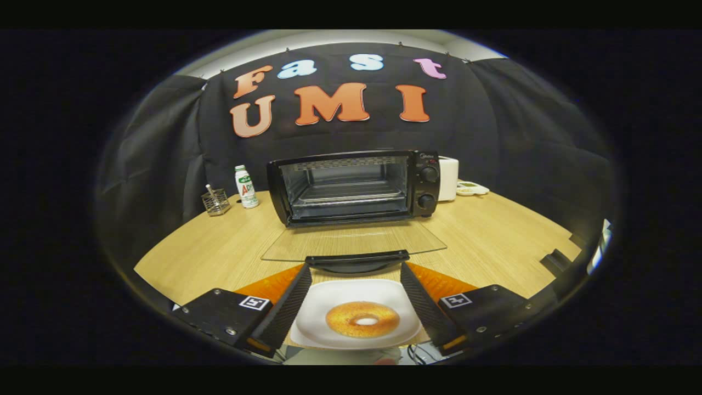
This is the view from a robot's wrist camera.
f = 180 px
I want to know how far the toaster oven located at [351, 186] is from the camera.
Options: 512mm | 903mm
512mm

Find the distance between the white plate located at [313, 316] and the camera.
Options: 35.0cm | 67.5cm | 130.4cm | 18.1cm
18.1cm

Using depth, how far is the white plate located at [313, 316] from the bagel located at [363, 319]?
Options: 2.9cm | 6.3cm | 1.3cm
6.3cm

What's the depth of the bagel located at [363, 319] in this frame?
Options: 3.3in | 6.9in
6.9in

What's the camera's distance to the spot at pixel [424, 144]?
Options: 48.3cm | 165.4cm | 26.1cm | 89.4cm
89.4cm

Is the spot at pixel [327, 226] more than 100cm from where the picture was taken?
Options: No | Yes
No

